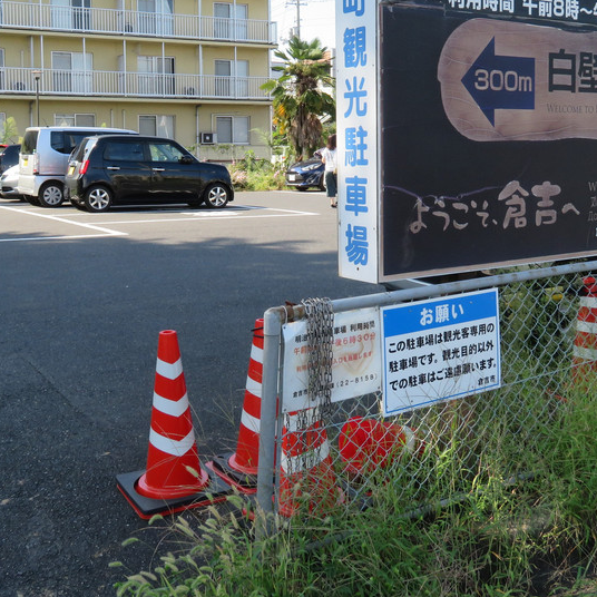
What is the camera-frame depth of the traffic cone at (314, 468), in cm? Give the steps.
Opposite edges: (306, 408), (315, 514)
Actual span across the line of sight ~ 33.8 cm
Apparent span = sqrt((315 - 306)**2 + (514 - 408)**2) = 106 px
Focal length ~ 790 px
Depth = focal length * actual span / apparent span = 790 * 33.8 / 106 = 251.9 cm
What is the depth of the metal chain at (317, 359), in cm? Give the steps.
Opposite edges: (317, 297), (323, 419)
Actual span across the line of sight ~ 38.6 cm
Apparent span = sqrt((323 - 317)**2 + (419 - 297)**2) = 122 px
Depth = focal length * actual span / apparent span = 790 * 38.6 / 122 = 250.0 cm
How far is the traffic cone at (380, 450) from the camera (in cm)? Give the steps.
Opposite edges: (338, 447), (415, 447)
Actual span across the line of sight ~ 27.4 cm
Apparent span = 415 - 338 = 77 px
Depth = focal length * actual span / apparent span = 790 * 27.4 / 77 = 281.1 cm
